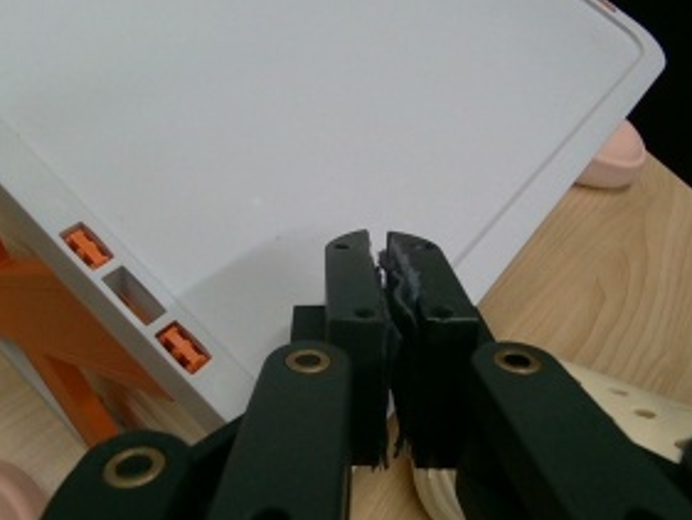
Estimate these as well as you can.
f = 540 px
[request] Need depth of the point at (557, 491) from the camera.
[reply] ~5.1 centimetres
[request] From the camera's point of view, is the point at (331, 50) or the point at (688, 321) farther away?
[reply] the point at (688, 321)
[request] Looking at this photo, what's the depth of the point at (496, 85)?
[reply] ~17.6 centimetres
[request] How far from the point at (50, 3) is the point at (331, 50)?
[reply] ~7.4 centimetres
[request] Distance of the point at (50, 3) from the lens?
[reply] ~13.0 centimetres
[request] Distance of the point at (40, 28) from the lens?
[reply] ~12.4 centimetres
